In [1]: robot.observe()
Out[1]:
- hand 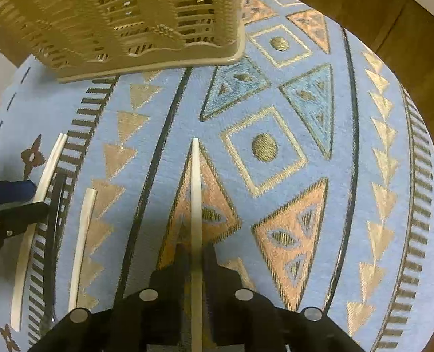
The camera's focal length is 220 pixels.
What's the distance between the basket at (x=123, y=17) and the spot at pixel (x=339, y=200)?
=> Roughly 7.2 inches
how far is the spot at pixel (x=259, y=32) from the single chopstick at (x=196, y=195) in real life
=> Roughly 6.1 inches
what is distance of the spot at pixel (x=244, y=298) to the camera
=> Roughly 2.9 inches
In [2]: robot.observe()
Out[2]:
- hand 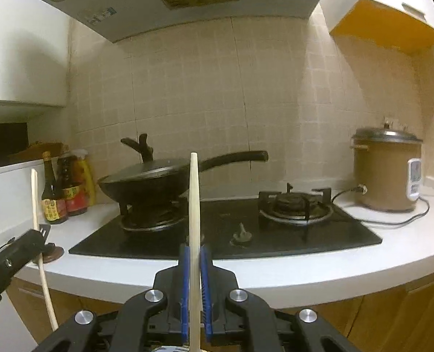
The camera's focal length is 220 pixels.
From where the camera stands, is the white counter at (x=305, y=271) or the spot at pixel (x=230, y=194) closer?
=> The white counter at (x=305, y=271)
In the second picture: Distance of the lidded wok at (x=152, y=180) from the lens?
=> Roughly 20.0 inches
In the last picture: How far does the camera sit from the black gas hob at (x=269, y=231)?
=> Roughly 19.5 inches
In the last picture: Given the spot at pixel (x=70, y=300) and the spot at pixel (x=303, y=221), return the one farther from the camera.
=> The spot at pixel (x=303, y=221)
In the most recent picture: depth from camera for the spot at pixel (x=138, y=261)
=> Roughly 16.0 inches
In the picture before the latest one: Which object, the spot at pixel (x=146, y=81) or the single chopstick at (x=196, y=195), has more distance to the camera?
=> The spot at pixel (x=146, y=81)
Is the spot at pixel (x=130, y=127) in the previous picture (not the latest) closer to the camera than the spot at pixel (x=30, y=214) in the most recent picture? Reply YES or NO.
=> YES
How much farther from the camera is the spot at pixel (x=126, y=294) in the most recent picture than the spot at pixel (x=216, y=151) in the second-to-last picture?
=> 7.3 inches
